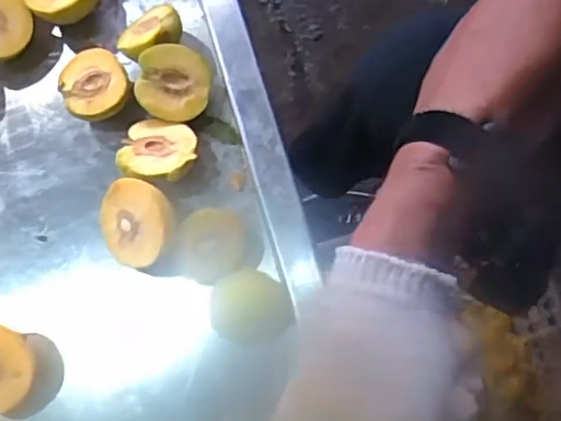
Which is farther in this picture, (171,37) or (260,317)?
(171,37)

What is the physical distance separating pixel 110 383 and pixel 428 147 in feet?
0.98

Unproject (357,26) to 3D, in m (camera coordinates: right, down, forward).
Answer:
(0.121, -0.288, 0.982)

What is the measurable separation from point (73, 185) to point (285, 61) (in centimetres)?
55.8

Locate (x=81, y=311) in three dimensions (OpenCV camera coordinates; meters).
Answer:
(-0.150, 0.076, 0.471)

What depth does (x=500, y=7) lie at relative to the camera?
323mm

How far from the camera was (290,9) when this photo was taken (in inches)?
39.48

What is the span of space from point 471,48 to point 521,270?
0.11 m

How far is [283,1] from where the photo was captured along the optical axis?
39.59 inches

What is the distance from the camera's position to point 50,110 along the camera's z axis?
20.21 inches

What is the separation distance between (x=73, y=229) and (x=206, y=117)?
0.14m

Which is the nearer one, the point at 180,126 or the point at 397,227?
the point at 397,227

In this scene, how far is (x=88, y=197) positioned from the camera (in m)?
0.49

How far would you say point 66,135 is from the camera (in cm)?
50.5

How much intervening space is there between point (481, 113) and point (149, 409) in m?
0.31

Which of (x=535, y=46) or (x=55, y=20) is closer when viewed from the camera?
(x=535, y=46)

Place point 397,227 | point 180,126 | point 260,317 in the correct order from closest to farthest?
point 397,227
point 260,317
point 180,126

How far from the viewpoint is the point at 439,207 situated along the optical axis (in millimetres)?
285

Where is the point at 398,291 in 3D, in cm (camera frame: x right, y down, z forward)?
(5.0, 3.4, 26.7)

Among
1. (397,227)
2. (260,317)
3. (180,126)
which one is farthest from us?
(180,126)

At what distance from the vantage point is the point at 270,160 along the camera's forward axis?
0.42 meters

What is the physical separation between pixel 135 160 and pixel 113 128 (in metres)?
0.07

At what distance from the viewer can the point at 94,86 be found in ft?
1.57
